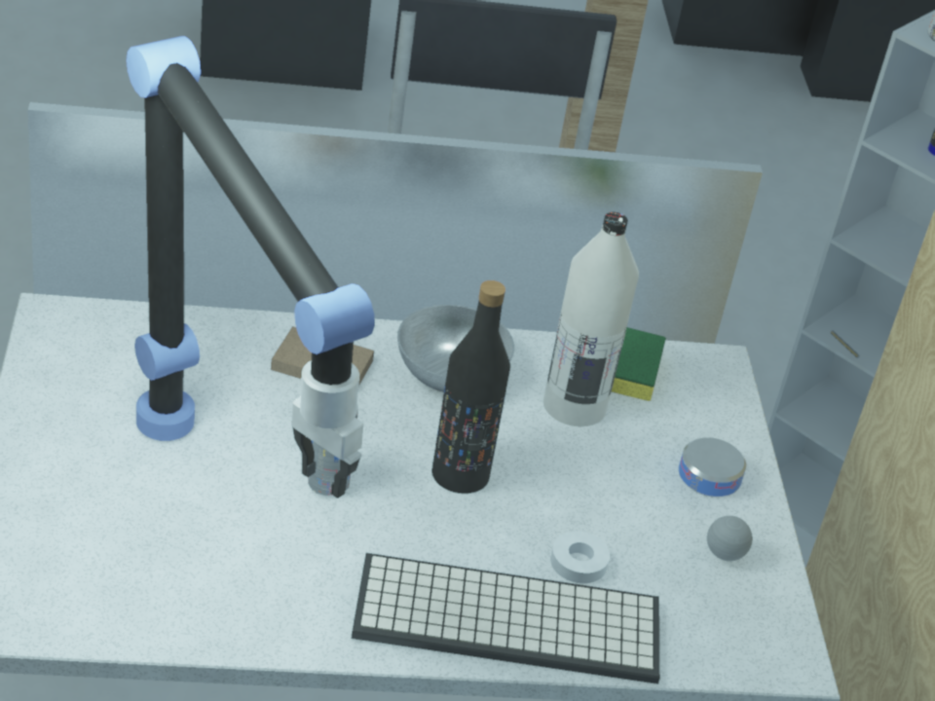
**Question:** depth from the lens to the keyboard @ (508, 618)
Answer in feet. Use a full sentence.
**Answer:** The image puts the keyboard @ (508, 618) at a depth of 6.7 ft.

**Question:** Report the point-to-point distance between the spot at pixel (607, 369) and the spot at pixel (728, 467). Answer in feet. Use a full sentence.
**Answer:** The vector from the spot at pixel (607, 369) to the spot at pixel (728, 467) has a length of 0.7 ft.

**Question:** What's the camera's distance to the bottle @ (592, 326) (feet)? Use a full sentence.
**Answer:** Seen from the camera, the bottle @ (592, 326) lies at a depth of 7.4 ft.

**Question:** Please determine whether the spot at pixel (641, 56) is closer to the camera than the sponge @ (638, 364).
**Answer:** no

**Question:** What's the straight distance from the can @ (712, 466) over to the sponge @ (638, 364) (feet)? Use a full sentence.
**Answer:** The vector from the can @ (712, 466) to the sponge @ (638, 364) has a length of 0.7 ft.

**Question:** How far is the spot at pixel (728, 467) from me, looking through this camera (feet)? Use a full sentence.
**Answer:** The spot at pixel (728, 467) has a depth from the camera of 7.5 ft.

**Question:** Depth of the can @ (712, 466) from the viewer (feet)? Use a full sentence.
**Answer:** The camera is separated from the can @ (712, 466) by 7.4 ft.

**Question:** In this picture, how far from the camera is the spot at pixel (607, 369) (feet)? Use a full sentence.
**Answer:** From the lens, the spot at pixel (607, 369) is about 7.5 ft away.

